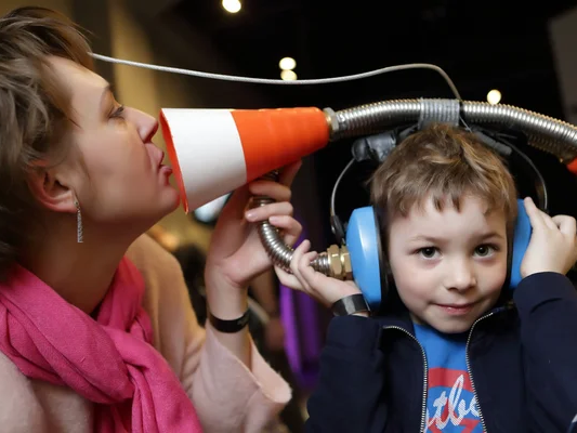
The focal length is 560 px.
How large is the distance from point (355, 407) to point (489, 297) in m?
0.22

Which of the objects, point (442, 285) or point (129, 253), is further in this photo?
point (129, 253)

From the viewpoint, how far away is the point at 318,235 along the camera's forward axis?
115cm

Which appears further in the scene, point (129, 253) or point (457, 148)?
point (129, 253)

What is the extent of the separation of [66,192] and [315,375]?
739mm

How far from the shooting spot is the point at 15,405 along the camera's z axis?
0.68 m

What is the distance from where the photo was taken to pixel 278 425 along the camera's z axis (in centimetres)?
100

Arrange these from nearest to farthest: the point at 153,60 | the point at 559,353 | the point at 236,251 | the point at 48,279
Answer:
1. the point at 559,353
2. the point at 48,279
3. the point at 236,251
4. the point at 153,60

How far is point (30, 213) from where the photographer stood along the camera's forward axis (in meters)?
0.73

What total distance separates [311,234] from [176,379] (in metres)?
0.42

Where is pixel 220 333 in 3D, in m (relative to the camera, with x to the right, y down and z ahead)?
(-0.12, 0.20, 0.96)

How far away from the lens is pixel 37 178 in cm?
71

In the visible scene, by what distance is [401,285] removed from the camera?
29.3 inches

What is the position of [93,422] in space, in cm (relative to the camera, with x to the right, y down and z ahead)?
(-28, 30, 81)

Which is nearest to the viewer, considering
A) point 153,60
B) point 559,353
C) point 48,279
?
point 559,353

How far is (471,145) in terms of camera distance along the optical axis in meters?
0.76

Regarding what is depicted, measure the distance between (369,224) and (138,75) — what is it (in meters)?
0.67

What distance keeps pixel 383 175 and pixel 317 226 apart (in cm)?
39

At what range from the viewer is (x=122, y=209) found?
76 cm

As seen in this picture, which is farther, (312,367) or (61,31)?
(312,367)

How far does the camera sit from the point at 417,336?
0.80m

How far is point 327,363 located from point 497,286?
9.5 inches

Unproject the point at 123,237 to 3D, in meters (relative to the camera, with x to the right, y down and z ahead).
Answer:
(-0.24, 0.03, 0.81)
